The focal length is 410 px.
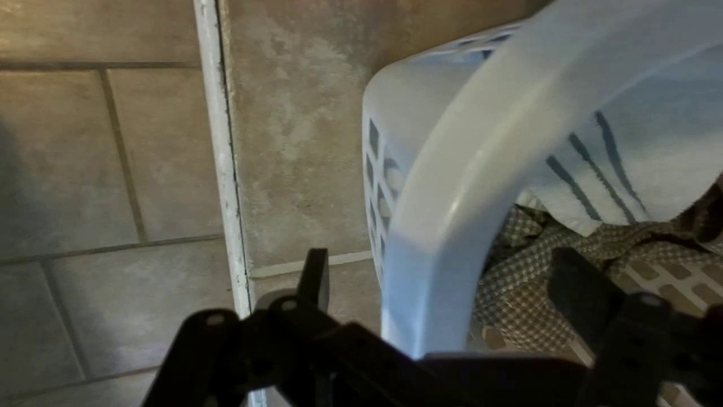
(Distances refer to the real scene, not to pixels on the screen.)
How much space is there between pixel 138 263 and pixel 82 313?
147 mm

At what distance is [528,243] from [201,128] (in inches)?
20.78

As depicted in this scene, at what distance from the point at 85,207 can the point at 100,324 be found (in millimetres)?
252

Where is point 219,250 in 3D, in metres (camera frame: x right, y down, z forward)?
(-0.275, 0.084, 0.790)

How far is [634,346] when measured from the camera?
89mm

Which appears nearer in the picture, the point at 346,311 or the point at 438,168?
the point at 438,168

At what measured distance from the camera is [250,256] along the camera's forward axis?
390 millimetres

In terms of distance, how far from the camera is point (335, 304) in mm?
457

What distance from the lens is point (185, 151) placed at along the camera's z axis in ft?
2.244

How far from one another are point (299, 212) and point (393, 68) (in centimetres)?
15.5

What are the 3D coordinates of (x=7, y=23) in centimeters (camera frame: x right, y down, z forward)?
(-46.4, -23.8, 54.1)

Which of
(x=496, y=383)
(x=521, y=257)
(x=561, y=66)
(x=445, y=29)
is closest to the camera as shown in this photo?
(x=496, y=383)

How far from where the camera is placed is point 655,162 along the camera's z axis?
0.327 meters

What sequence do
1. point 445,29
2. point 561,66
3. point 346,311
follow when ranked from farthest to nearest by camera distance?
point 346,311 → point 445,29 → point 561,66

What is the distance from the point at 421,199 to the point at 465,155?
20 millimetres

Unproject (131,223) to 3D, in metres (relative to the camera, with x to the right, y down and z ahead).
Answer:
(-0.400, 0.030, 0.715)

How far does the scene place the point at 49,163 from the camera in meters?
0.633

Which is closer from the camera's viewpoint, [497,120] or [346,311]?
[497,120]

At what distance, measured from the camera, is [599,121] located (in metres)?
0.335

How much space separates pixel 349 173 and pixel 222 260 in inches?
20.44

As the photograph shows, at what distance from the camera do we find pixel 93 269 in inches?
28.90

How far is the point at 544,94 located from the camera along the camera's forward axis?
11.2 centimetres
